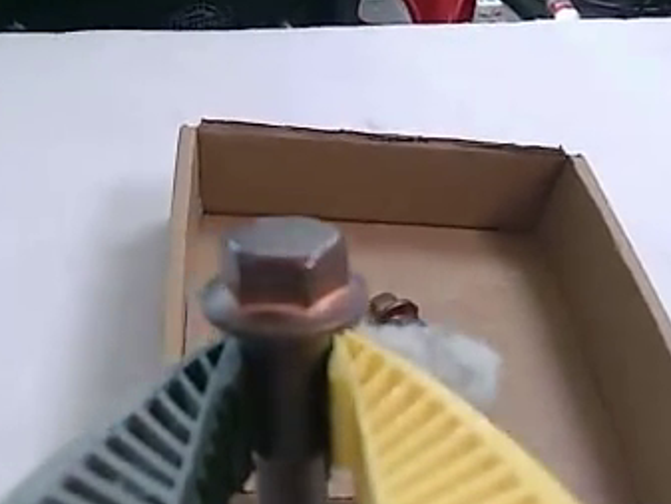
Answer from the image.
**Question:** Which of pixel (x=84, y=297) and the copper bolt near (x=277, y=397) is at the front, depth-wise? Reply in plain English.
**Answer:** The copper bolt near (x=277, y=397) is the nearer one.

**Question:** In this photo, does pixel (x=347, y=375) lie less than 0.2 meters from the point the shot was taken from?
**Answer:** yes

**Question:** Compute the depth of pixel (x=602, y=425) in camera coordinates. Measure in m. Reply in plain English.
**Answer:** I'd estimate 0.304 meters.

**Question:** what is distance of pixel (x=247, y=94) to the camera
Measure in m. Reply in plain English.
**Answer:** The depth is 0.419 meters.

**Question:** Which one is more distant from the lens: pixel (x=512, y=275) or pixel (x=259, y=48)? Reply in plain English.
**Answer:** Pixel (x=259, y=48), by depth.

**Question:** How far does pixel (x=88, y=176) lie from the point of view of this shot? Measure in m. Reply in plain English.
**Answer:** 0.361 meters or so.

